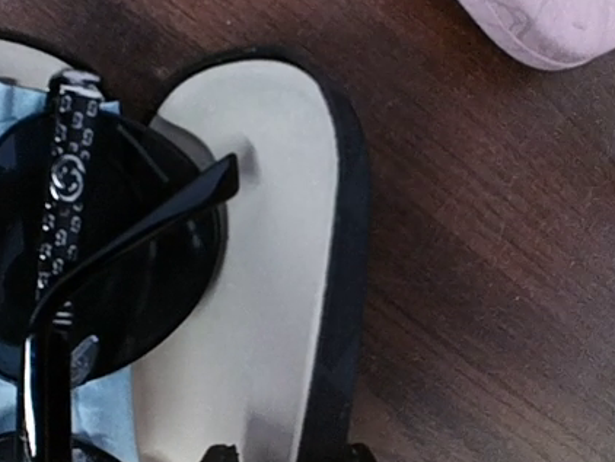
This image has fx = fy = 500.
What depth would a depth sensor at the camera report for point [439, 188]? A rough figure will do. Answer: 123 millimetres
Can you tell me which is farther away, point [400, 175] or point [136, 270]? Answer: Point [400, 175]
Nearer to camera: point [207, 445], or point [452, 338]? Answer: Point [207, 445]
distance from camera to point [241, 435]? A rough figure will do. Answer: 91 millimetres
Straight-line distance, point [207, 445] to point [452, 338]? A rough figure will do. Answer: 68 millimetres
